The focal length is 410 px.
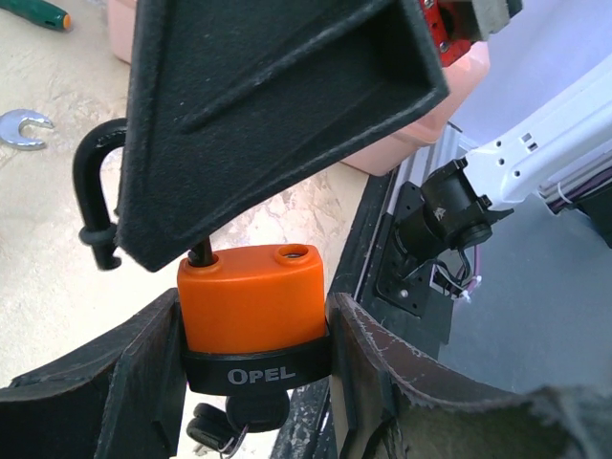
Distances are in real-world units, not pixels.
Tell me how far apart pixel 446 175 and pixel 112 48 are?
1.389 feet

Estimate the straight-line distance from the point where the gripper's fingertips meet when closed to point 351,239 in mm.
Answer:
390

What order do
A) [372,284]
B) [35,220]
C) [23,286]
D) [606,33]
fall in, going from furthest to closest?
[606,33]
[372,284]
[35,220]
[23,286]

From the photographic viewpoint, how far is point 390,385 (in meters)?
0.072

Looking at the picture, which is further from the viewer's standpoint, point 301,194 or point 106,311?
point 301,194

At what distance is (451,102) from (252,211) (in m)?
0.258

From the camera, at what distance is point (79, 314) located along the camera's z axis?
1.160ft

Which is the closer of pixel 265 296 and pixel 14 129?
pixel 265 296

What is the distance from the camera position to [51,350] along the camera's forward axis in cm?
33.1

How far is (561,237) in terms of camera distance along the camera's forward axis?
0.721 meters

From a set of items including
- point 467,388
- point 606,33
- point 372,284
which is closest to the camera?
point 467,388

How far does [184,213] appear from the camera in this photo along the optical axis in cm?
9.4

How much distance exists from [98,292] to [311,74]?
0.355 metres

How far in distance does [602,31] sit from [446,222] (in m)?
0.376

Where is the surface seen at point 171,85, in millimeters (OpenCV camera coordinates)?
(-27, -29, 82)

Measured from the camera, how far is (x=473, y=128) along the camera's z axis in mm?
733

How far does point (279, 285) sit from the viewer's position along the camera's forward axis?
113mm

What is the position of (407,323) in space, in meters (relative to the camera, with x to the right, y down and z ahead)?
(0.121, 0.112, 0.496)

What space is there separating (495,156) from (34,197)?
0.447 metres

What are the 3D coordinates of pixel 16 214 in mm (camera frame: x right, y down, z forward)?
(-272, -14, 369)

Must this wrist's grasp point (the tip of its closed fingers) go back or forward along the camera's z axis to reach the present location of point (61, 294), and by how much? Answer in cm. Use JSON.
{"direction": "forward", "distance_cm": 20.7}

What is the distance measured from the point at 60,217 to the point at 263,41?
38.2 cm

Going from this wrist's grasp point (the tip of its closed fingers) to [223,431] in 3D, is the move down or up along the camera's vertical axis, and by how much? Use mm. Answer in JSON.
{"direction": "down", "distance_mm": 40}

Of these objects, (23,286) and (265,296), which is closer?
(265,296)

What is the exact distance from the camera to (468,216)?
42.6 cm

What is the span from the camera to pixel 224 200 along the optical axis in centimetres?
9.5

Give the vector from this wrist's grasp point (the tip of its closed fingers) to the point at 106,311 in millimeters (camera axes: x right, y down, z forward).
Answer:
(-167, 49, 217)
